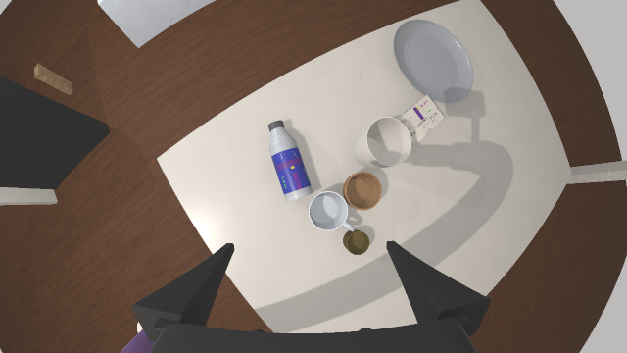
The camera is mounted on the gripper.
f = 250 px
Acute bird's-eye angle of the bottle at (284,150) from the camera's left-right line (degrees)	71°
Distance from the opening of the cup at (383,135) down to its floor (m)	0.117 meters
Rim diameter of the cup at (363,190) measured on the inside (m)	0.066 meters
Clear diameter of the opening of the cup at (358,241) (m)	0.045 meters
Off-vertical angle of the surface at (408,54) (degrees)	88°
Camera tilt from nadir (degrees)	7°
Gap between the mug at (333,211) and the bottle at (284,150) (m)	0.006 meters
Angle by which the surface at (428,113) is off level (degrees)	0°
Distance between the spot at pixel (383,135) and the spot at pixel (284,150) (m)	0.199 meters
